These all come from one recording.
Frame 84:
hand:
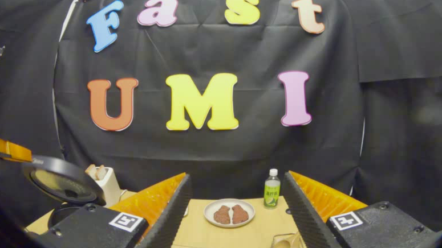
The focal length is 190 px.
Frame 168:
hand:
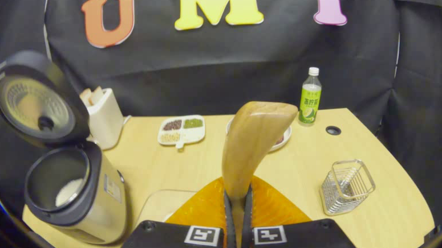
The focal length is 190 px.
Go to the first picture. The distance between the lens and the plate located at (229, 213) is 660 mm.
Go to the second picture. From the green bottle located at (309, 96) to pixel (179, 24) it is 565 mm.
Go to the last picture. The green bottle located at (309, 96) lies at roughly 505 mm from the camera.
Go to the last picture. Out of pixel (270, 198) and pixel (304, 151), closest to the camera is pixel (270, 198).
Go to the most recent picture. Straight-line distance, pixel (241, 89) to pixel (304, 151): 398 mm.
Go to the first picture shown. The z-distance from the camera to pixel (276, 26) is 823 mm.
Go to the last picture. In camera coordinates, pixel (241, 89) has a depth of 738 mm.
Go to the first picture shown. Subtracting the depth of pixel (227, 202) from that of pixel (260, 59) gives 119 mm.
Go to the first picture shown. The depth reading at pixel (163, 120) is 858 mm.
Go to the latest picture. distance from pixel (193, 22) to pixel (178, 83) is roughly 292 mm
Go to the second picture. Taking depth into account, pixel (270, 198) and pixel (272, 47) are 683 mm apart.
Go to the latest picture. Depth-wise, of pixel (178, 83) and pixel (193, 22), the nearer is pixel (193, 22).
